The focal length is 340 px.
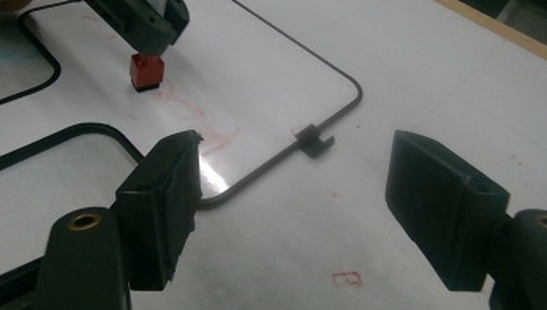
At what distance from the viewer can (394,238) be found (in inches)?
7.15

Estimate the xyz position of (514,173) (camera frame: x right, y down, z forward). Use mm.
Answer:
(163, 12, 234)

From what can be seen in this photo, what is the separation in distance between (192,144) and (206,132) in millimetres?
106

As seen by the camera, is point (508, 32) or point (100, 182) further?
point (508, 32)

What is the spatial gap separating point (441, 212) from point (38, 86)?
214mm

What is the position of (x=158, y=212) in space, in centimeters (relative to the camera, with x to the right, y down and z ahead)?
(-2.4, 1.2, 7.0)

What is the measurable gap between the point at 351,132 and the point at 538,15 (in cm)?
159.5

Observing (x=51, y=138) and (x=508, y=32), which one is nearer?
(x=51, y=138)

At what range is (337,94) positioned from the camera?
0.244 metres

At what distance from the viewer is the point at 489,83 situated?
30.4 cm

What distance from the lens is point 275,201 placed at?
0.181m

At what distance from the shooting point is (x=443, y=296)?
0.167 metres

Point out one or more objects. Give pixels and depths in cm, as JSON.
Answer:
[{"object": "board", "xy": [263, 59], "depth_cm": 25.3}, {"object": "small clip", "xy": [313, 143], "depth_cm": 20.9}]

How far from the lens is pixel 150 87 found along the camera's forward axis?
0.682ft

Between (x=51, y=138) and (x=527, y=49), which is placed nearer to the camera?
(x=51, y=138)

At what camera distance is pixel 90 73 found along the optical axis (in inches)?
8.16

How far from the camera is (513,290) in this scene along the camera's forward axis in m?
0.064

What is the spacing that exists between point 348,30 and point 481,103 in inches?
5.02
